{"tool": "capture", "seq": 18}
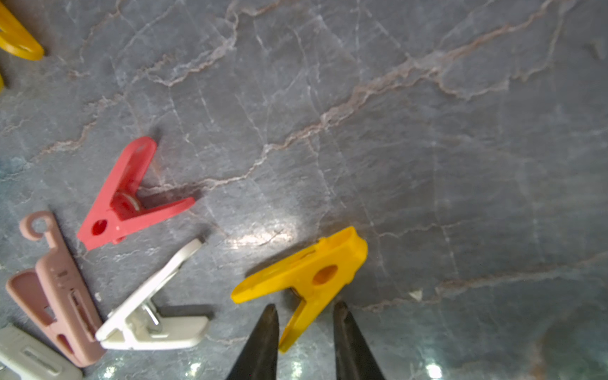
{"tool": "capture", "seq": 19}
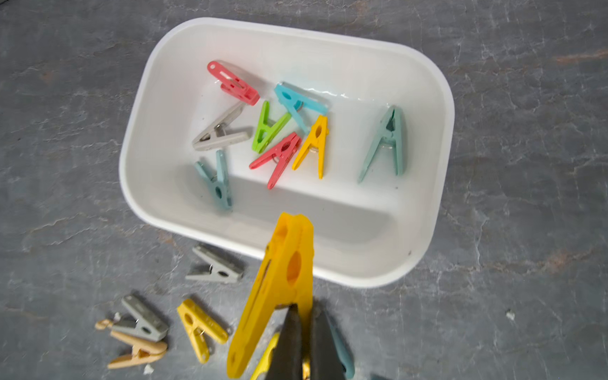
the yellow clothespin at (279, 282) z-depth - 0.078 metres
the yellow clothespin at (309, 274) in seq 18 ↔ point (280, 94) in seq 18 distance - 0.059 metres
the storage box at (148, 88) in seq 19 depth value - 0.197 metres
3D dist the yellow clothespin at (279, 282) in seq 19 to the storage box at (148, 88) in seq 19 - 0.202 metres
